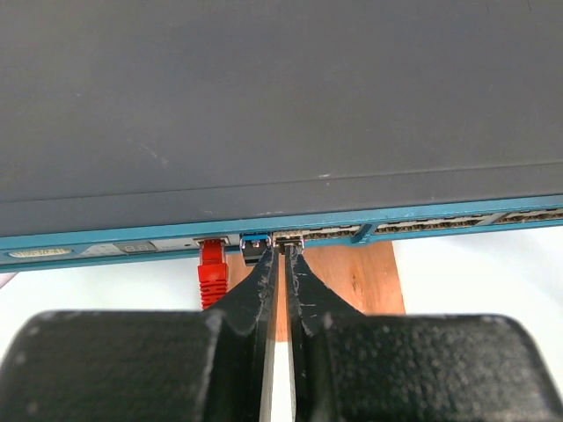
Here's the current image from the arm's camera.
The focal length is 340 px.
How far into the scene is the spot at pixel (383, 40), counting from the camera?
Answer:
Approximately 0.188 m.
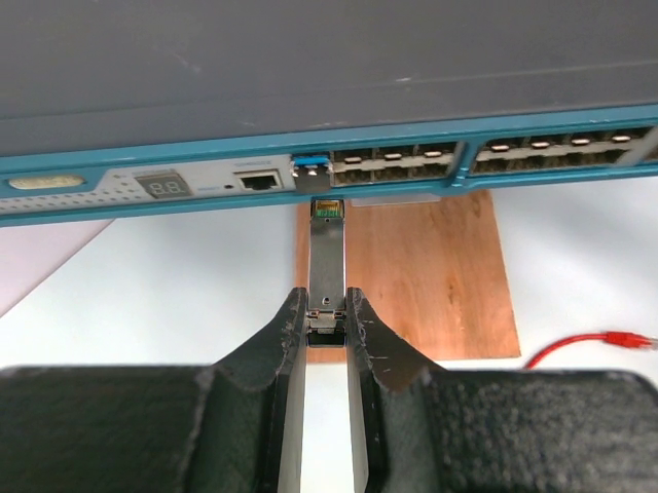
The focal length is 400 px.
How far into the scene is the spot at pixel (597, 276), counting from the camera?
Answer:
Approximately 0.416 m.
